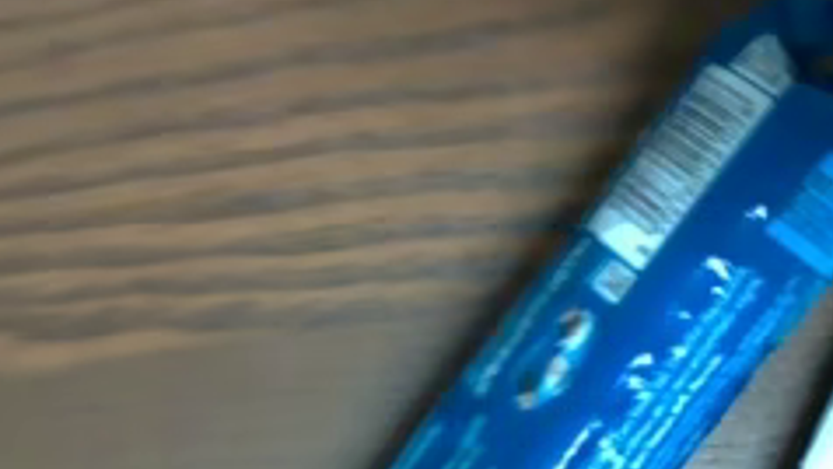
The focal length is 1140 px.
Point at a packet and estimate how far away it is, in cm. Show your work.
Location: (764, 176)
Edge pixels: (506, 323), (680, 464)
Size in the image = sqrt((680 - 506)^2 + (464 - 323)^2) = 224 px
True size ≈ 4.2 cm
Distance from the camera = focal length * true size / size in the image = 1140 * 4.2 / 224 = 21.4 cm
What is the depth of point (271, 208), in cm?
25.0
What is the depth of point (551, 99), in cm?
23.8
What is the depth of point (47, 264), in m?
0.260
